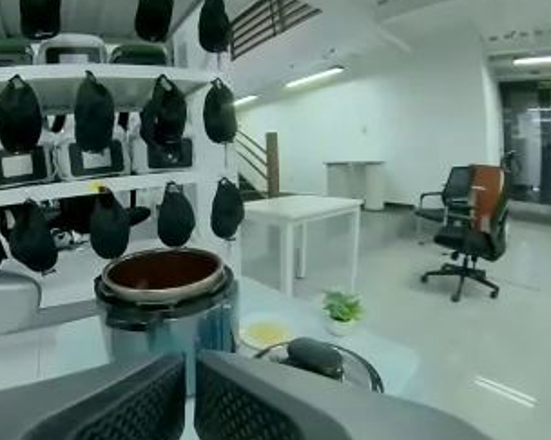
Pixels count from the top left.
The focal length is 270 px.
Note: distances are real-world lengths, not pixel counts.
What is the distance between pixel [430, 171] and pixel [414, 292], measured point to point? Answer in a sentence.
Pixel [414, 292] lies at a distance from pixel [430, 171] of about 2.3 metres.
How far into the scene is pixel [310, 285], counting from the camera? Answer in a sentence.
Seen from the camera, pixel [310, 285] lies at a depth of 2.5 metres.
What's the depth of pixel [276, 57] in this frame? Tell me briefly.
The distance between the lens and pixel [276, 57] is 4.5 metres.
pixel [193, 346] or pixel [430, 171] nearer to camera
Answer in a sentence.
Comparing pixel [193, 346] with pixel [430, 171], the nearer to the camera is pixel [193, 346].
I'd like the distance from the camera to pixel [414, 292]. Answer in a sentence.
The estimated depth of pixel [414, 292] from the camera is 2.3 metres.
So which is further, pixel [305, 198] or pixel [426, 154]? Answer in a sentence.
Between pixel [305, 198] and pixel [426, 154], the greater distance from the camera belongs to pixel [426, 154].
